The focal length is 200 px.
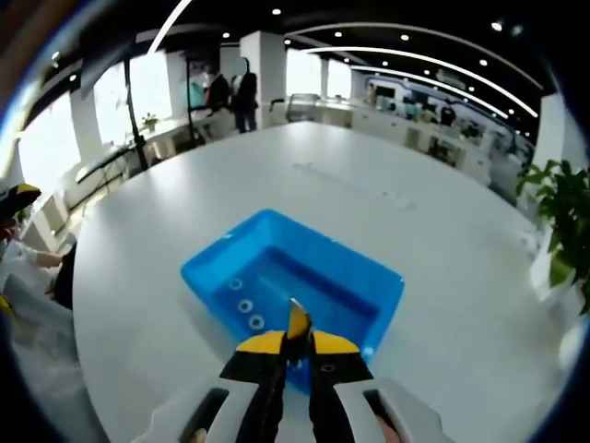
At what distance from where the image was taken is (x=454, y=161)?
286.7cm

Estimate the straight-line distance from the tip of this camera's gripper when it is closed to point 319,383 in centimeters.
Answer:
7.0

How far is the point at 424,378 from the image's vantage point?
121 millimetres

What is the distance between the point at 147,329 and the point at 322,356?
20.3cm

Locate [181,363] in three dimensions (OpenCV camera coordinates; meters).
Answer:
(-0.113, 0.125, 0.134)

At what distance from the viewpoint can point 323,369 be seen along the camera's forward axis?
0.063m

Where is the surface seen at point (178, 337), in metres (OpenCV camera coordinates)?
(-0.123, 0.106, 0.154)

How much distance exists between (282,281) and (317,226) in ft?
0.359

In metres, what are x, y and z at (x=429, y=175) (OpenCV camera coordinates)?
(0.408, -0.183, 0.485)

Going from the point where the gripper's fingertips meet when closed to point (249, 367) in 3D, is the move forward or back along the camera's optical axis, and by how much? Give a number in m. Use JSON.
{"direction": "back", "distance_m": 0.062}

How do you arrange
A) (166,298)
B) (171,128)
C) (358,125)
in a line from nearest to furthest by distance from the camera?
(166,298) → (171,128) → (358,125)

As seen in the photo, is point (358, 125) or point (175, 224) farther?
point (358, 125)

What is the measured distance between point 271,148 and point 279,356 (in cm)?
61.0

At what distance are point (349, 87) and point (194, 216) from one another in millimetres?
6156

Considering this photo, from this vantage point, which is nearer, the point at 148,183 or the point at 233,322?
the point at 233,322

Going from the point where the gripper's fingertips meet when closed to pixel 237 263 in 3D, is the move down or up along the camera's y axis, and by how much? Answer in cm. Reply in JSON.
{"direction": "up", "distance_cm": 2.9}

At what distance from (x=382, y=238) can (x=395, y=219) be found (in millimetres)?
67

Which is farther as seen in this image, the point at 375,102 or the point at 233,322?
the point at 375,102

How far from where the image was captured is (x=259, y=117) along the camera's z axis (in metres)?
2.906

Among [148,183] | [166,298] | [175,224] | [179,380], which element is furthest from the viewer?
[148,183]

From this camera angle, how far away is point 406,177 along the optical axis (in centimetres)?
45.2

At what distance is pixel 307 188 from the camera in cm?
37.5

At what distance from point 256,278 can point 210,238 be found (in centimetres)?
10.6

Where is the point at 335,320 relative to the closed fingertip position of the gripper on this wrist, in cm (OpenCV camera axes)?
(3.3, 2.3, 5.3)

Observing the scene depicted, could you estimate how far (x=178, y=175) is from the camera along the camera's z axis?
17.67 inches

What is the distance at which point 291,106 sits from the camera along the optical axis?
7.089ft

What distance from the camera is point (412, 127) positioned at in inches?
72.85
